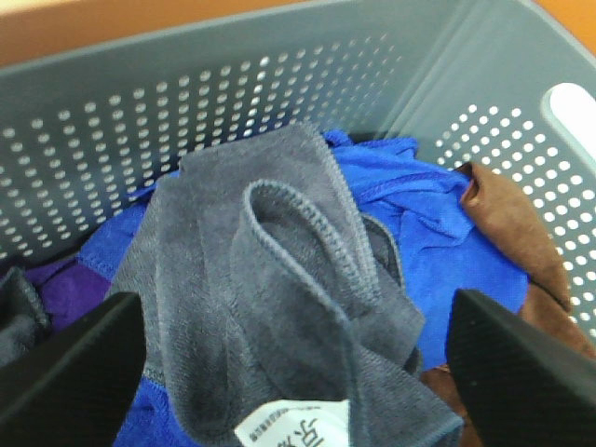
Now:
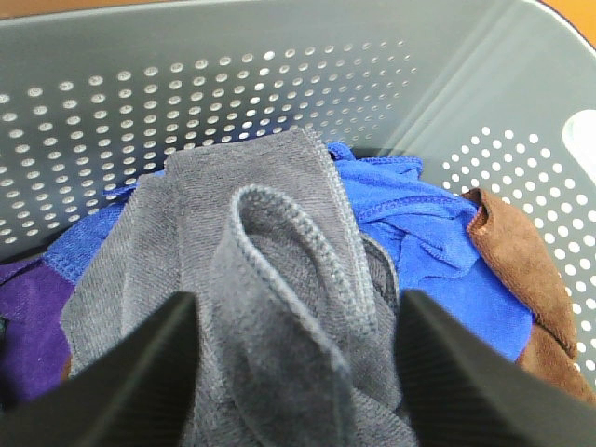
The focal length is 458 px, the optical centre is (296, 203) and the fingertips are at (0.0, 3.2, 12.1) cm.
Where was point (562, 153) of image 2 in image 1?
[543, 124]
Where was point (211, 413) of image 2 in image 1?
[242, 375]
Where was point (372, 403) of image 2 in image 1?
[380, 359]
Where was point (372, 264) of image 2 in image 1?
[373, 240]
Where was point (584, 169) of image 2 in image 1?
[564, 138]
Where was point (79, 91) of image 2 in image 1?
[101, 110]
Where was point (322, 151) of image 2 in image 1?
[320, 142]
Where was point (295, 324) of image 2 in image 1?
[305, 292]
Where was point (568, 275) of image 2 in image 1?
[558, 235]
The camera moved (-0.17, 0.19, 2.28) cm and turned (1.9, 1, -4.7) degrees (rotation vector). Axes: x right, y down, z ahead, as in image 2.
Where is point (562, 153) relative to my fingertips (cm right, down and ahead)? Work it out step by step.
Same point in image 1: (543, 124)
Lens distortion: small
Without the rotation = (543, 124) rotated by (-1.9, -1, 4.7) degrees = (537, 160)
Parallax in x = 537 − 562 = -25 px
Pixels from centre = 537 − 296 = 241 px
Depth = (focal length × move right − pixels from centre × move ahead) ÷ parallax = (458 × (-0.17) − 241 × 2.28) ÷ (-25) = (-77.86 − 549.48) ÷ (-25) = -627.34 ÷ (-25) = 25.1 cm
Right of the camera ≈ 14.4 cm
Down from the camera ≈ -2.7 cm
From the fingertips = (right, down, depth) − fingertips = (14.4, -2.7, 25.1) − (0.0, 3.2, 12.1) = (14.4, -5.9, 13.0) cm
Would the fingertips close on that exact spot? no
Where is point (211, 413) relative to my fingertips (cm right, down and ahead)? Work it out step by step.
Same point in image 1: (242, 375)
Lens distortion: small
Without the rotation = (242, 375) rotated by (-1.9, -1, 4.7) degrees = (218, 388)
Parallax in y = 388 − 413 = -25 px
Pixels from centre = 388 − 203 = 185 px
Depth = (focal length × move down − pixels from centre × move ahead) ÷ parallax = (458 × 0.19 − 185 × 2.28) ÷ (-25) = (87.02 − 421.8) ÷ (-25) = -334.78 ÷ (-25) = 13.4 cm
Right of the camera = (x − centre x) × depth ÷ focal length = (211 − 296) × 13.4 ÷ 458 = -2.5 cm
Down from the camera = (y − centre y) × depth ÷ focal length = (413 − 203) × 13.4 ÷ 458 = 6.1 cm
From the fingertips = (right, down, depth) − fingertips = (-2.5, 6.1, 13.4) − (0.0, 3.2, 12.1) = (-2.5, 2.9, 1.3) cm
Would the fingertips close on that exact spot? no
